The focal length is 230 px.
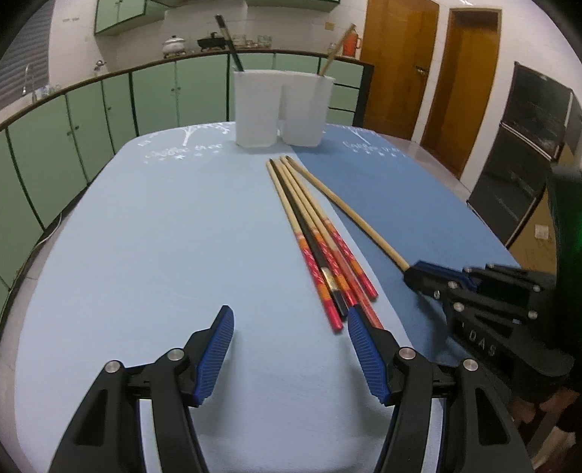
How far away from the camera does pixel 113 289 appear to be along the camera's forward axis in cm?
13.6

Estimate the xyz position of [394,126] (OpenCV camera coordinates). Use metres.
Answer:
(1.243, -1.347, 2.369)

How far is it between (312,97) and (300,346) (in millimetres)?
325

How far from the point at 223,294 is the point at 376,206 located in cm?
18.7

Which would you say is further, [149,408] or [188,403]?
[149,408]

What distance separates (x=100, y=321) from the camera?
0.114 metres

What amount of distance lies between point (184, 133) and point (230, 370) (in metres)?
0.420

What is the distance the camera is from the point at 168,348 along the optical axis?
113 mm

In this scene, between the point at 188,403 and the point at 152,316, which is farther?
the point at 152,316

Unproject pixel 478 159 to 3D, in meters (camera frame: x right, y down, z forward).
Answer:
(1.706, -0.734, 1.505)

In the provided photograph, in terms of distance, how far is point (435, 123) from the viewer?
2.138 m

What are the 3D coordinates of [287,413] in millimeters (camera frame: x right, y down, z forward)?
(-2, 92, 94)

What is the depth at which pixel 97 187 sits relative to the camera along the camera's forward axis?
9.37 inches

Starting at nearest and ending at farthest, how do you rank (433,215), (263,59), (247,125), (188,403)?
(188,403)
(433,215)
(247,125)
(263,59)

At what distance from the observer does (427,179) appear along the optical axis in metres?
0.334

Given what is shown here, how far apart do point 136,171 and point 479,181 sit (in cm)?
176.9

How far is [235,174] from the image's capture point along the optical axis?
26.7 cm

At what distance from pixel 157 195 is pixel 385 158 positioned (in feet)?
1.185

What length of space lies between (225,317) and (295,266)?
0.079 meters

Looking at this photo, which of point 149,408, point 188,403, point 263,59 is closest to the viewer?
point 188,403

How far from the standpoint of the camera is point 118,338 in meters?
0.109

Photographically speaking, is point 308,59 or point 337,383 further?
point 308,59

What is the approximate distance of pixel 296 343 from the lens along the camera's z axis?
12.7 centimetres
